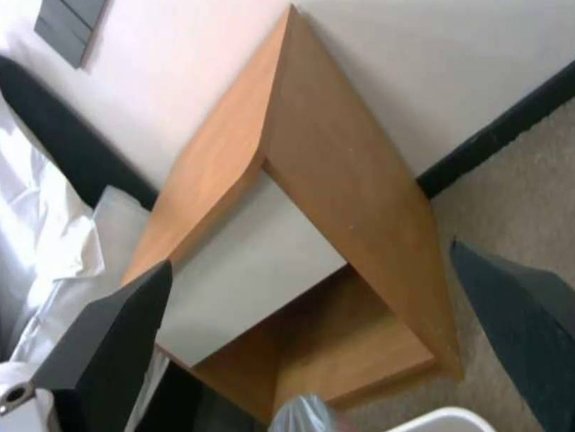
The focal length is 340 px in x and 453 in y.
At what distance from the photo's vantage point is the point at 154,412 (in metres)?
0.631

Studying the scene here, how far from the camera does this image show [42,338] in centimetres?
55.6

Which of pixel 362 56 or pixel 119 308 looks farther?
pixel 362 56

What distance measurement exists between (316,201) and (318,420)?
176mm

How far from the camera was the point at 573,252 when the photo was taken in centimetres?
50.4

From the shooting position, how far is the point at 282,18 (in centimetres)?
57.3

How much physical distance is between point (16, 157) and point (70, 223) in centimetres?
13.8

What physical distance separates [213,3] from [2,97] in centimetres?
47.5

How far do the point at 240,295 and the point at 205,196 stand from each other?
0.420ft

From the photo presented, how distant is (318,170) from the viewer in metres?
0.430

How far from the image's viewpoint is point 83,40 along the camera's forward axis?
0.668m

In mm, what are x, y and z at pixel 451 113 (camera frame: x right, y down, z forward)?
(320, -150, 668)

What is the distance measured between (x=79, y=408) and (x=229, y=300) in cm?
43.4

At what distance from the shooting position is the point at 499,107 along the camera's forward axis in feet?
2.133

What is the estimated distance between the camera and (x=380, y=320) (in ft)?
2.045

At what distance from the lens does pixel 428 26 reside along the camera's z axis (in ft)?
1.934

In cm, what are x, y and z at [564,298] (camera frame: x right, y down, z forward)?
(6.9, 1.6, 8.4)

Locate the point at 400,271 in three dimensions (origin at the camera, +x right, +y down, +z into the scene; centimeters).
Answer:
(16.8, 6.2, 50.6)

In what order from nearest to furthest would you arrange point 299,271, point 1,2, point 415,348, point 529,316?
point 529,316 → point 299,271 → point 415,348 → point 1,2

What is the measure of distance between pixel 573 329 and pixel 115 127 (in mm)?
853

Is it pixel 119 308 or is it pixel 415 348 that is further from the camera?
pixel 415 348

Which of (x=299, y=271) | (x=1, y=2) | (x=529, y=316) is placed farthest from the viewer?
(x=1, y=2)
